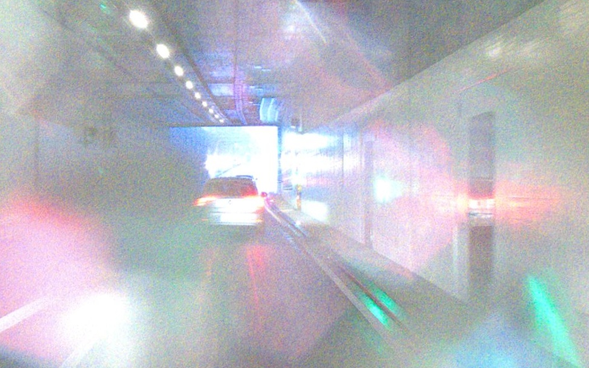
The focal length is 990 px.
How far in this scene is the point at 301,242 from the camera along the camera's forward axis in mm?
23387

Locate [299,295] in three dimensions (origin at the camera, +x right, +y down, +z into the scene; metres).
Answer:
(0.06, 1.40, 13.15)

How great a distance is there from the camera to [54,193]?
108 feet

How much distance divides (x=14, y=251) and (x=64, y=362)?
10.9 meters

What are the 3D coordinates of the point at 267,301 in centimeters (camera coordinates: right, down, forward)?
(-34, 139, 1227)

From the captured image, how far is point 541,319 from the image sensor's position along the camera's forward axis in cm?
942

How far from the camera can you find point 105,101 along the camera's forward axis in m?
44.6

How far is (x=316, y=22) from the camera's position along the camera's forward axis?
24.1 meters

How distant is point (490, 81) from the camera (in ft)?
37.3

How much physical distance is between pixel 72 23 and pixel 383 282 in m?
12.6

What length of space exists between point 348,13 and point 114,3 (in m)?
5.48

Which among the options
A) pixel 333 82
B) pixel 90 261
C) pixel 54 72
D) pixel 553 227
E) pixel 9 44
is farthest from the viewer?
pixel 54 72

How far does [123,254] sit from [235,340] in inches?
370

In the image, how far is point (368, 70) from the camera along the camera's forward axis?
855 inches

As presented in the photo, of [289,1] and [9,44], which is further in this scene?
[9,44]

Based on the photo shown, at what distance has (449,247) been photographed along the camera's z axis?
43.9ft

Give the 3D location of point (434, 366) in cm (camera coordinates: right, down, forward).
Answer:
(115, 144, 833)

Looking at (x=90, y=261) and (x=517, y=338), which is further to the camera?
(x=90, y=261)

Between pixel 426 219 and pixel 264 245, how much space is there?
704 cm

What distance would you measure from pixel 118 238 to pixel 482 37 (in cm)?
1324

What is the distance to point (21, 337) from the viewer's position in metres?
8.93

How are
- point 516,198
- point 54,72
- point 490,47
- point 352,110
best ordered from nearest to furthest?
point 516,198 → point 490,47 → point 352,110 → point 54,72

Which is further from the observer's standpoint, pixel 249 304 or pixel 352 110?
pixel 352 110
